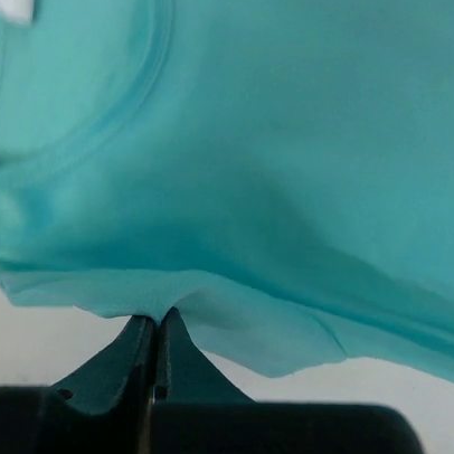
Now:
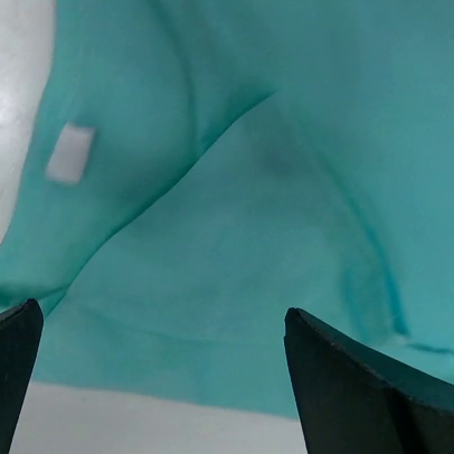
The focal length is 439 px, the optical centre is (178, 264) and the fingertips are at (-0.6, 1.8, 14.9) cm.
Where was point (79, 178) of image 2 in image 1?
[30, 18]
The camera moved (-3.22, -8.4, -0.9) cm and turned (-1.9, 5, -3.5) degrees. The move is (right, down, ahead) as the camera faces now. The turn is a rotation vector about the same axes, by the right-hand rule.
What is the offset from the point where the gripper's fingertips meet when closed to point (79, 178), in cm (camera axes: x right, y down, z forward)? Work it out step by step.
Same point in image 1: (30, 18)
Lens distortion: small
Corrected for the turn = (30, 18) rotated by (1.9, -5, 3.5) degrees = (-1, -20)
Parallax in y = -20 − 178 = -198 px
Pixels from centre = -20 − 264 = -284 px
Depth = (focal length × move down − pixels from centre × move ahead) ÷ parallax = (439 × (-8.4) − (-284) × (-0.9)) ÷ (-198) = (-3687.6 − 255.6) ÷ (-198) = -3943.2 ÷ (-198) = 19.9 cm
Right of the camera = (x − centre x) × depth ÷ focal length = (79 − 178) × 19.9 ÷ 439 = -4.5 cm
Down from the camera = (y − centre y) × depth ÷ focal length = (178 − 264) × 19.9 ÷ 439 = -3.9 cm
Offset = (right, down, depth) − fingertips = (-4.5, -3.9, 19.9) − (-0.6, 1.8, 14.9) = (-3.9, -5.7, 5.0) cm
Would the fingertips close on that exact spot? no
